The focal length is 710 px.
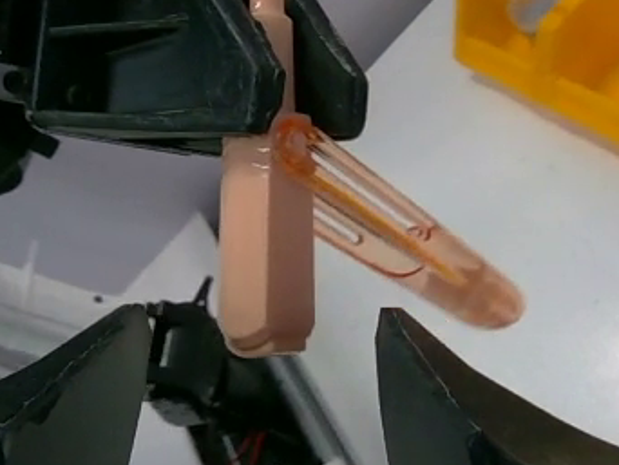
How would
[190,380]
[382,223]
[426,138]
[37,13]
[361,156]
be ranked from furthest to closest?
[361,156], [426,138], [190,380], [37,13], [382,223]

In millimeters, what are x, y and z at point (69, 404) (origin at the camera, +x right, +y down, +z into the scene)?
(-32, 23, 95)

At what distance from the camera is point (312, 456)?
588 millimetres

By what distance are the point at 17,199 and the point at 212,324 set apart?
1.083 feet

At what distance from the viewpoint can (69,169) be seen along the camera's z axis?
2.559ft

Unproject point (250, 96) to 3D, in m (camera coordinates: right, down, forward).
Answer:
(-0.011, -0.025, 0.128)

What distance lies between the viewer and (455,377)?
0.103 meters

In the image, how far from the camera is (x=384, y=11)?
2.717ft

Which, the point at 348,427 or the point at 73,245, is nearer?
the point at 348,427

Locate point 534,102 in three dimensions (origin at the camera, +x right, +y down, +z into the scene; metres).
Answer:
(0.197, -0.114, 0.627)

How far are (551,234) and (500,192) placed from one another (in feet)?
0.219

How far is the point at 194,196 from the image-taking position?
862 mm

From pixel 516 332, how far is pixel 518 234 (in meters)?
0.084

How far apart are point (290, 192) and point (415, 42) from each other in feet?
2.251

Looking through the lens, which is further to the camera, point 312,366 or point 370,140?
point 370,140

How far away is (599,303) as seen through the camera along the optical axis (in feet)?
1.636

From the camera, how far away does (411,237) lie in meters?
0.149

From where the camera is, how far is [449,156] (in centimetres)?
66.1

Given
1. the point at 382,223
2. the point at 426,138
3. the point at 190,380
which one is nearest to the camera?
the point at 382,223

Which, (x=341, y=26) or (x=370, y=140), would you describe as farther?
(x=341, y=26)

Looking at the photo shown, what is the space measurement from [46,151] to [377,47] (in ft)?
1.965

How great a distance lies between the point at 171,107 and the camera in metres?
0.151

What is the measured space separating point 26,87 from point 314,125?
8.8 centimetres
